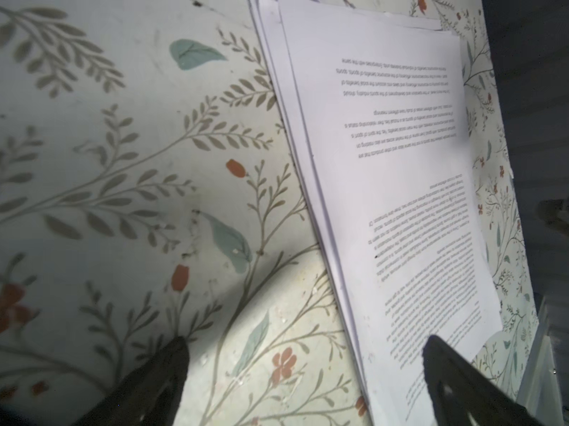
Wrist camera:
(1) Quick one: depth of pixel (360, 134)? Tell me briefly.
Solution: The camera is separated from pixel (360, 134) by 15.8 centimeters.
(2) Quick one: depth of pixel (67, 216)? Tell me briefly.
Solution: The camera is separated from pixel (67, 216) by 8.5 centimeters.
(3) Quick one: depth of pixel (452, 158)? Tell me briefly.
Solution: The camera is separated from pixel (452, 158) by 22.7 centimeters.
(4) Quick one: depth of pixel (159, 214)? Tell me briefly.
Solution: The camera is separated from pixel (159, 214) by 9.9 centimeters.
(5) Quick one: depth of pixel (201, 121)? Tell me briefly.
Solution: The camera is separated from pixel (201, 121) by 10.7 centimeters.
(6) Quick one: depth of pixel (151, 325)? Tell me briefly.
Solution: The camera is separated from pixel (151, 325) by 9.6 centimeters.
